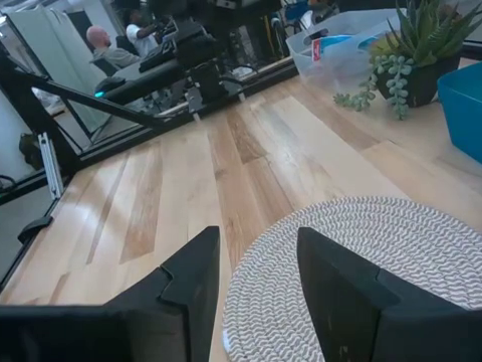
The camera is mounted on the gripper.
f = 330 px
The round woven disc at (402, 234) sideways from the fingers: how far? I need it in millimetres. Just the number. Positive means right.
+123
With 300 millimeters more along my pointing direction, would I still be short of the round woven disc at (402, 234)? Return a boolean.
false
